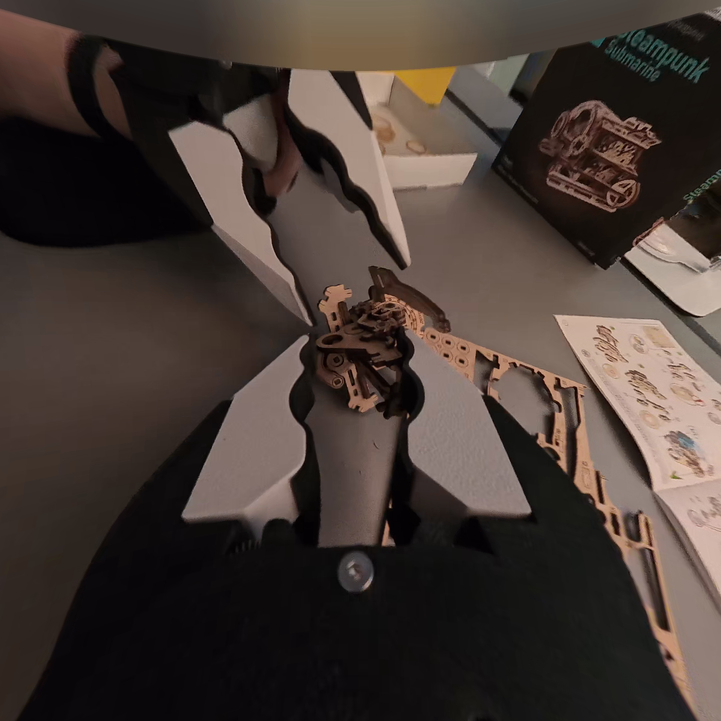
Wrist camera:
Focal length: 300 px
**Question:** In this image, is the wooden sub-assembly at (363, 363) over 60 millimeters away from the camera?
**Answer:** Yep.

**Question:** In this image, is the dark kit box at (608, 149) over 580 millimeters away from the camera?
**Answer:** Nope.

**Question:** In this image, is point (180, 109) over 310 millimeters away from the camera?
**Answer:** Nope.

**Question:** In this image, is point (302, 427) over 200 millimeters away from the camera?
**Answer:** Nope.

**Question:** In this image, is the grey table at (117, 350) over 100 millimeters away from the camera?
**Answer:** Yep.

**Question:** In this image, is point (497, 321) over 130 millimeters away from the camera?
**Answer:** Yep.

